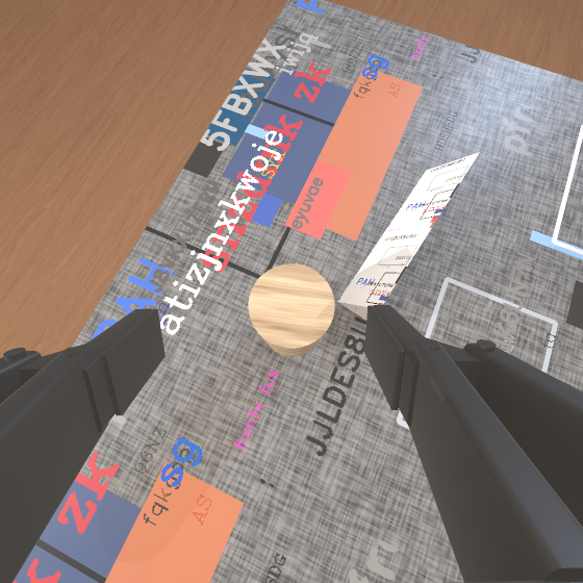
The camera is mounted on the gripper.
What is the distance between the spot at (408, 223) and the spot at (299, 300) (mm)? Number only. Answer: 132
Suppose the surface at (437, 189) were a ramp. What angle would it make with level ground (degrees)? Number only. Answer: 58
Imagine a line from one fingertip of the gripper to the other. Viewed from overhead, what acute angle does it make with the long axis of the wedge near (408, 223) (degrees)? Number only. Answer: 54
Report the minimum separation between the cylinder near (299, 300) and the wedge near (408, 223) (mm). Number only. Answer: 18
